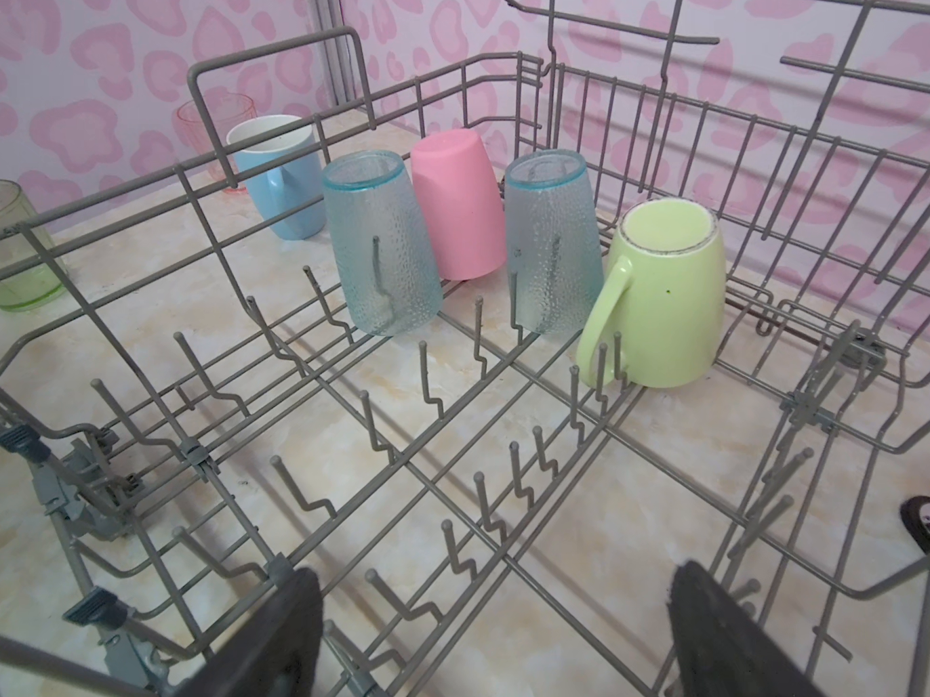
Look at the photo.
**What is the separation between the fingertips and the green mug @ (665,280)?**
228 mm

**How far in front of the end effector tip, along its axis, is the pink cup @ (457,192)?**
323 mm

**Which way is the pink cup @ (457,192) from the gripper, left or right?**
Left

**how far is the pink cup @ (457,192) off the gripper line vertically in the hand cam**
Up 15 mm

